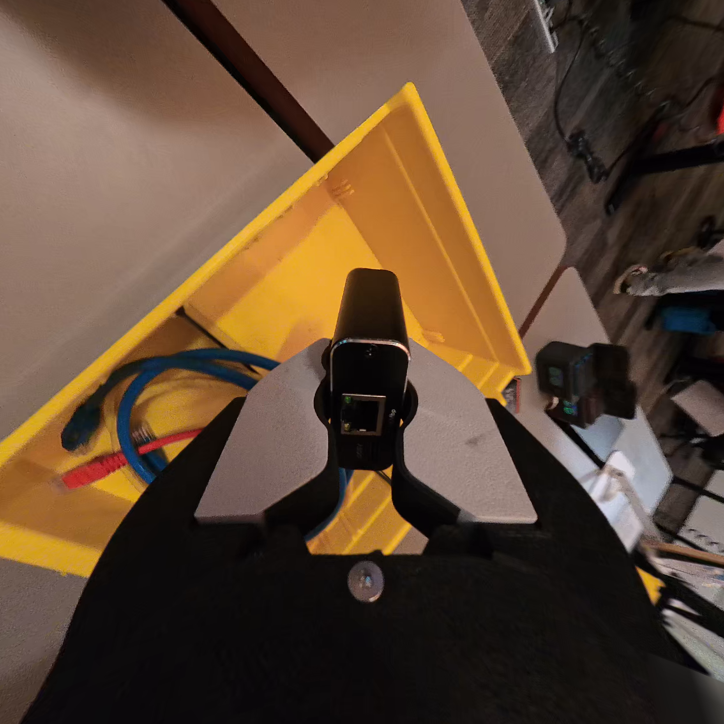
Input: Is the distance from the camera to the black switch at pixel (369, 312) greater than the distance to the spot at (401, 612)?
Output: Yes.
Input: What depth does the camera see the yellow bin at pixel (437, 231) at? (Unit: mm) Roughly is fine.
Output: 198
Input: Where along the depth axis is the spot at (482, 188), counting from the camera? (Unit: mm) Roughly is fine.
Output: 307
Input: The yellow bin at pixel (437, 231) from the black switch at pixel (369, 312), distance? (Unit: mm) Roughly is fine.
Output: 129
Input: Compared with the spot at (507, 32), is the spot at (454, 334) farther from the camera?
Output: No.
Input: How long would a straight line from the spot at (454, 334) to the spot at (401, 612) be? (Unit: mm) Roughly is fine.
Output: 254
